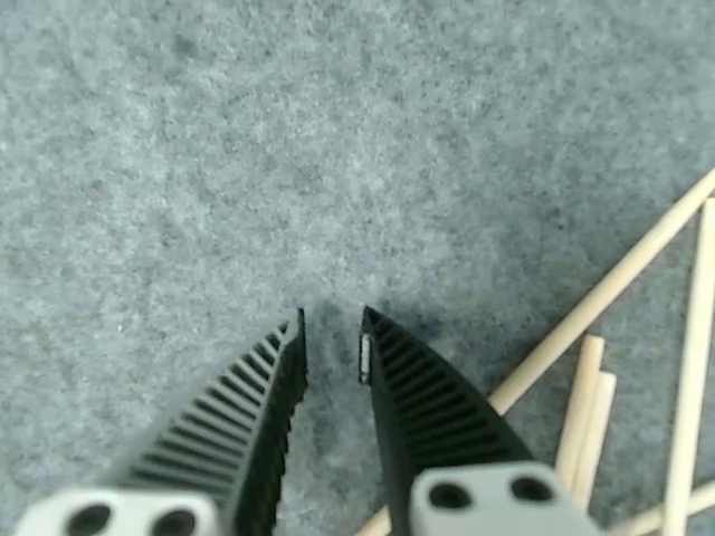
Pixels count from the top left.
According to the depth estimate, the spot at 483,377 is 14.2 cm from the camera.
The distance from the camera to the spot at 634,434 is 14.4 cm.
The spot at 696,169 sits 14.0 cm from the camera.
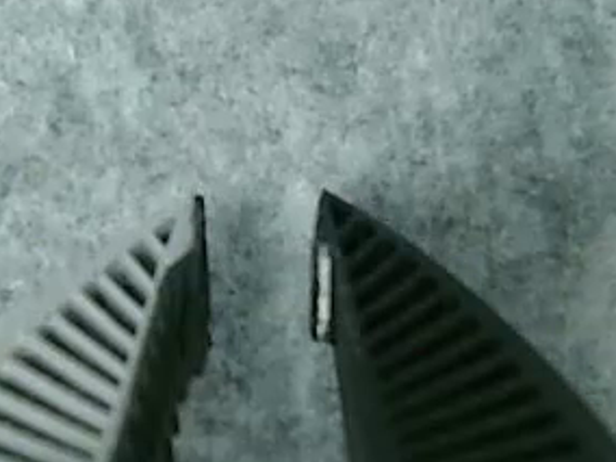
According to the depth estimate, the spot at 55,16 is 12.3 cm from the camera.
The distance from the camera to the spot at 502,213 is 13.9 cm.
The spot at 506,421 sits 8.6 cm from the camera.
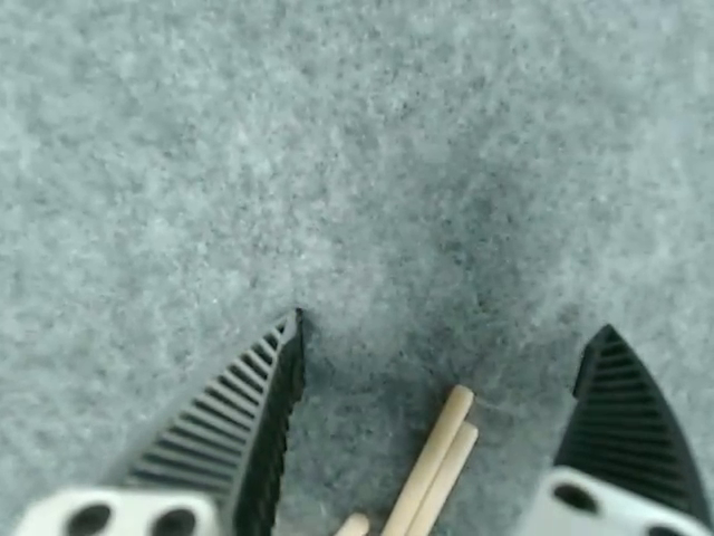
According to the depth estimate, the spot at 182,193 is 12.1 cm from the camera.
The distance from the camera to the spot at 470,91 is 13.0 cm.
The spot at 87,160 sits 11.6 cm from the camera.
